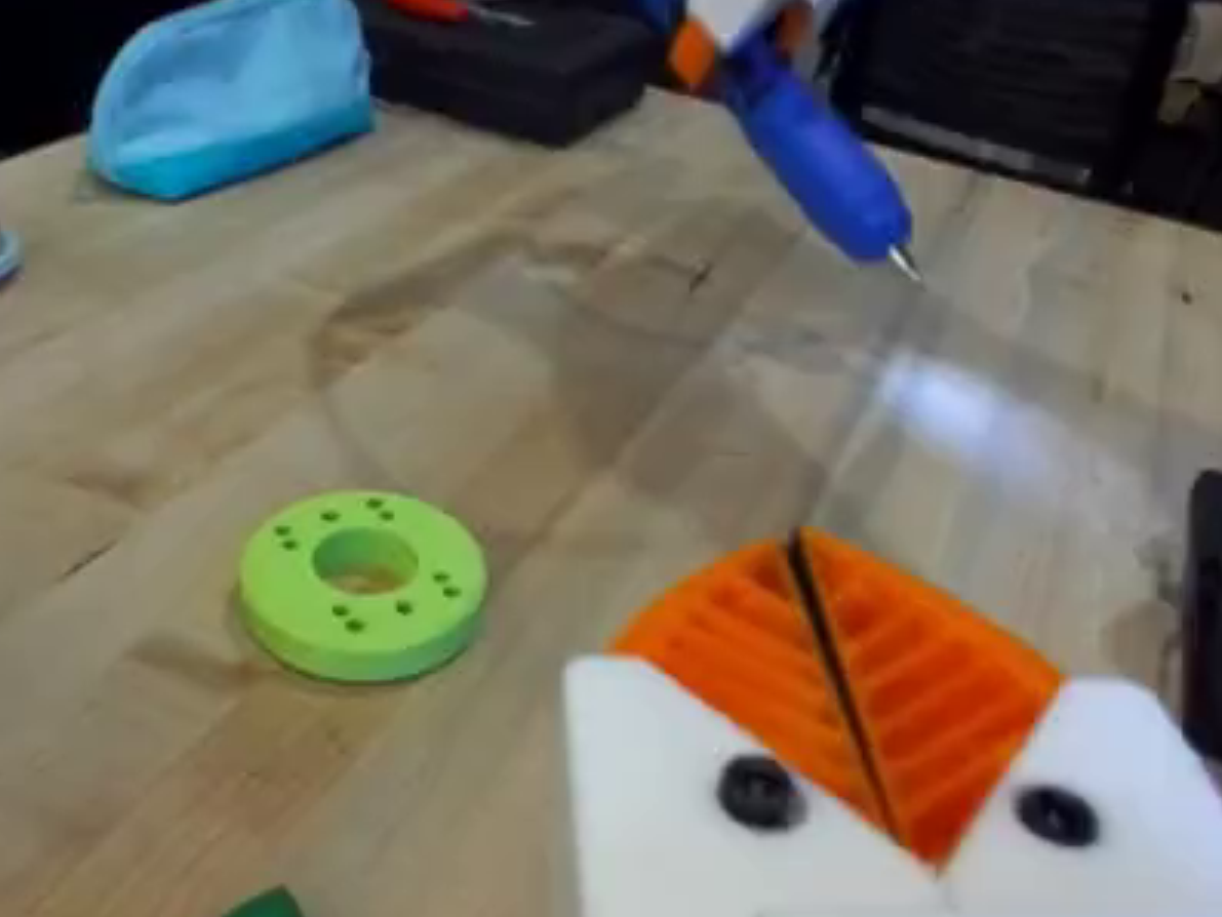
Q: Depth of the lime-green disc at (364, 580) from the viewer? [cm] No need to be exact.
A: Roughly 42 centimetres.
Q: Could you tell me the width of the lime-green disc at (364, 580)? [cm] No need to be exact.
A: It's about 8 centimetres across.
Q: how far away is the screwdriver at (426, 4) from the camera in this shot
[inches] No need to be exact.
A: It's roughly 33 inches from the lens.
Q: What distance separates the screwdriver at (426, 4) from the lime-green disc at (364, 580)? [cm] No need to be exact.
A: 58 centimetres or so.
